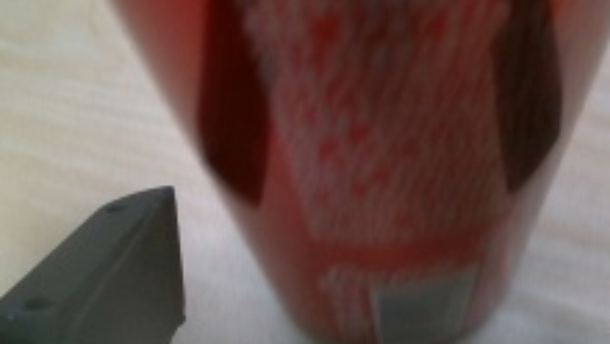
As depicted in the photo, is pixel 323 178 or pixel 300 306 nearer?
pixel 323 178

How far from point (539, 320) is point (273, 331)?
5.6 centimetres

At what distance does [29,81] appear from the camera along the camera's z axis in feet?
0.581

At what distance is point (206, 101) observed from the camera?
0.229ft

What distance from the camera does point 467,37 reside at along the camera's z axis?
56 millimetres

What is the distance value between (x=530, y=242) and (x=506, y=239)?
0.133ft

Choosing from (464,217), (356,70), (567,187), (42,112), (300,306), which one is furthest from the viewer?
(42,112)

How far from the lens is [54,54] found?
182 mm

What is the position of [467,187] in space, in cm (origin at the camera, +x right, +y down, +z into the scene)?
(2.1, 0.2, 7.6)

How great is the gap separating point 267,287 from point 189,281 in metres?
0.018

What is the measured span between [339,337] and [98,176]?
76mm

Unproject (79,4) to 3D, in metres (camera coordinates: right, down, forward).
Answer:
(-0.069, -0.052, 0.191)

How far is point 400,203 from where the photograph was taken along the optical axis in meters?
0.076

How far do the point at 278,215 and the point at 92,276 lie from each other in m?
0.025

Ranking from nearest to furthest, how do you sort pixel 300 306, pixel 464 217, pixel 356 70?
pixel 356 70 < pixel 464 217 < pixel 300 306

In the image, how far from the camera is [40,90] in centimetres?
17.5

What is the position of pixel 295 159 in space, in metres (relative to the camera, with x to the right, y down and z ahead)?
(-0.001, -0.001, 0.071)

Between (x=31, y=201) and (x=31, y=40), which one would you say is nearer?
(x=31, y=201)

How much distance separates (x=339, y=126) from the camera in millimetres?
64

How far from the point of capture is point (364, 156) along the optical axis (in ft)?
0.223

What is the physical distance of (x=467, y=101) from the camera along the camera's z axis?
0.206 feet

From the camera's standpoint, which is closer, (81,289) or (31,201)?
(81,289)
